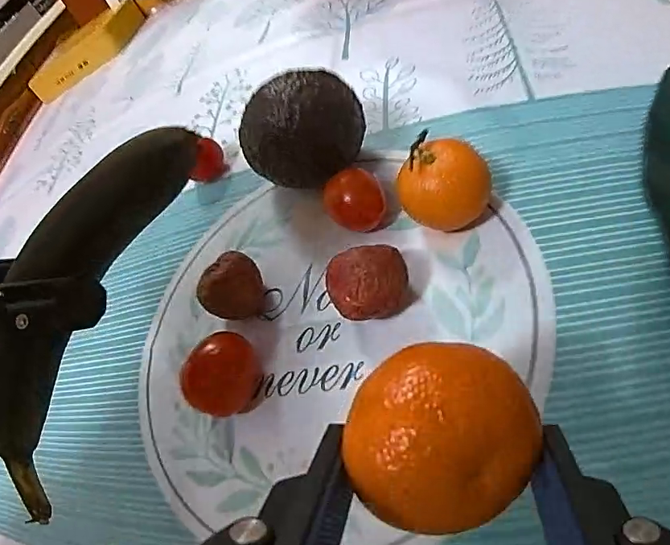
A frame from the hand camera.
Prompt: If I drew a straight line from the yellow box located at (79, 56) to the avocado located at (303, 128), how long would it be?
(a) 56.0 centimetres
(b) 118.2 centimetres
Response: a

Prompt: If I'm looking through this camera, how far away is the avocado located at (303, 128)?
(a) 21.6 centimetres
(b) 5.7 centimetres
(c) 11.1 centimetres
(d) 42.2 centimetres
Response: a

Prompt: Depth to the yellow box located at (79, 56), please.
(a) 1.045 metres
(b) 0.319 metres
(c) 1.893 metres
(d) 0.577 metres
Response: d

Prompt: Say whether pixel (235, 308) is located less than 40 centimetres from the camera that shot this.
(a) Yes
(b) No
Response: a

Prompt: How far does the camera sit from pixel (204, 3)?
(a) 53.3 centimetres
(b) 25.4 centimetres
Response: a

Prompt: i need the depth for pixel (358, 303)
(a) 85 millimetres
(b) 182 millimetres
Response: b

